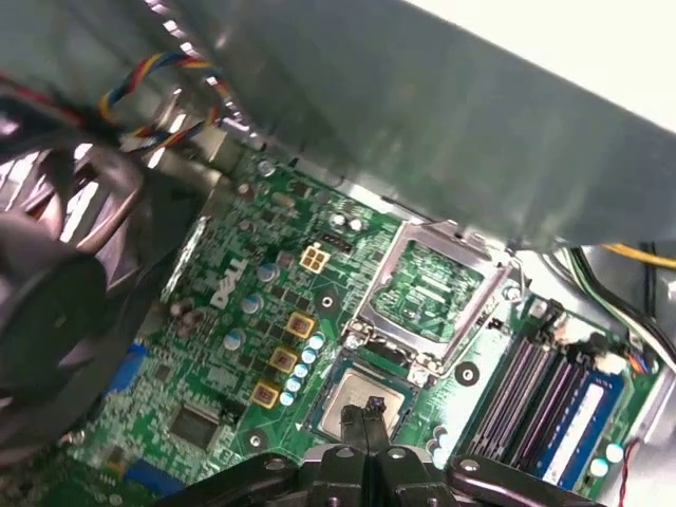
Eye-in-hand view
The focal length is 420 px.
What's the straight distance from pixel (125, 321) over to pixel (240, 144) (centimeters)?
9.8
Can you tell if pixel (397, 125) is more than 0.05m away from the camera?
yes
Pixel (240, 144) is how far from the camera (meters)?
0.202
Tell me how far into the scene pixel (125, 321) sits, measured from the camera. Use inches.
5.9
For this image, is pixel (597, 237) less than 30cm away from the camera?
yes
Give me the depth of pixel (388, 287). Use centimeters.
20.0
